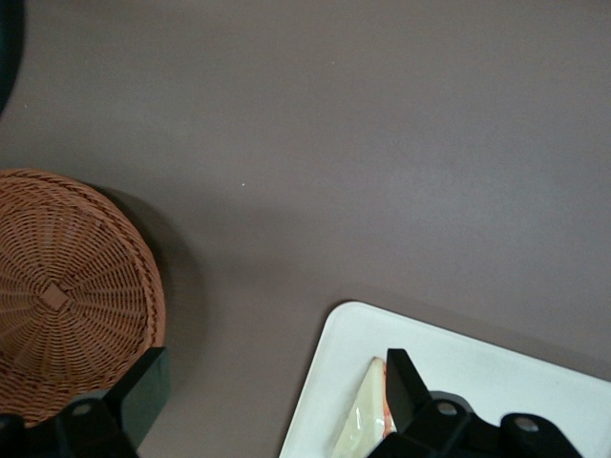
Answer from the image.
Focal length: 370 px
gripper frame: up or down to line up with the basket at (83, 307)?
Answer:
Down
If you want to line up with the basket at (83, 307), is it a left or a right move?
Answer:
Left
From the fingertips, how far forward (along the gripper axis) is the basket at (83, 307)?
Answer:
About 0.259 meters
